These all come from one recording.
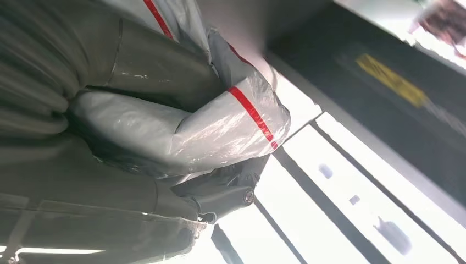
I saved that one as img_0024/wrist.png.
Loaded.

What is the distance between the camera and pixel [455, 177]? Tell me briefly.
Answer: It's roughly 267 millimeters from the lens.
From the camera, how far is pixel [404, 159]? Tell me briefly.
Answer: It's 286 millimeters away.
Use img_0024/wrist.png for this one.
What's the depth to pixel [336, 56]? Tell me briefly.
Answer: 370 millimeters, roughly.
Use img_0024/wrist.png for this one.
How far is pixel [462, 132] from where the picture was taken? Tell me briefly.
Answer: The camera is 287 millimeters from pixel [462, 132].
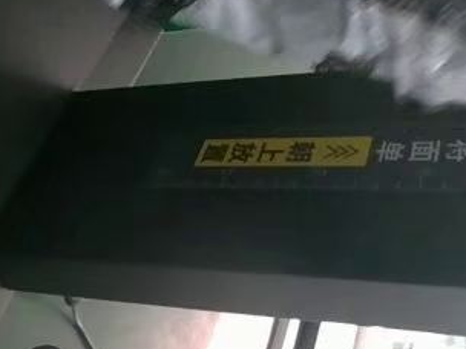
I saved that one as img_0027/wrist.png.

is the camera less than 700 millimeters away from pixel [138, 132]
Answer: yes
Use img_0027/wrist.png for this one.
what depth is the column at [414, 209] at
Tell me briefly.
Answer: I'd say 321 millimeters.
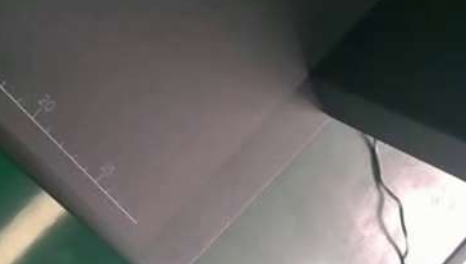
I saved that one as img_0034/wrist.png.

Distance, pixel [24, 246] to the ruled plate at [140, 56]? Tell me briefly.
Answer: Around 115 millimeters.
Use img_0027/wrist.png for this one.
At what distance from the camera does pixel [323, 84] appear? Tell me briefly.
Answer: Roughly 405 millimeters.
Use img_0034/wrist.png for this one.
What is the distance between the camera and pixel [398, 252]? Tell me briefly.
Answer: 626 millimeters from the camera.
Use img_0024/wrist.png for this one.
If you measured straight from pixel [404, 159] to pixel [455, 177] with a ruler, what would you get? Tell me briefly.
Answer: roughly 51 millimeters
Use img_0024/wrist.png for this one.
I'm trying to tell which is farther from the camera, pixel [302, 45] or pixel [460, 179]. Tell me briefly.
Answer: Pixel [302, 45] is farther.
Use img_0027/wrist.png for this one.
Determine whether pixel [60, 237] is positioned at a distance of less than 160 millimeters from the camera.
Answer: no
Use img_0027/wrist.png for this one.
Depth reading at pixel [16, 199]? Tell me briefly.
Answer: Its depth is about 419 millimeters.
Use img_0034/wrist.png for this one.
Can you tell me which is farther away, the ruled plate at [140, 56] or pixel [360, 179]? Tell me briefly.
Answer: Probably pixel [360, 179].
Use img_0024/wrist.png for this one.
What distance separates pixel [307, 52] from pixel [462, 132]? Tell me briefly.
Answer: Approximately 228 millimeters.
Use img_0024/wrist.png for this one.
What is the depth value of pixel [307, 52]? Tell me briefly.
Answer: That's 385 millimeters.
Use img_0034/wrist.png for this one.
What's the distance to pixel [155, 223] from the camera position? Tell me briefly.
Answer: It's about 320 millimeters away.
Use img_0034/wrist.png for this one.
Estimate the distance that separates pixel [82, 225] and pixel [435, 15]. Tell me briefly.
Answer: Just about 234 millimeters.
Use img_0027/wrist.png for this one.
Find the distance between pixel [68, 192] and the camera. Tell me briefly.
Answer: 406 millimeters or so.
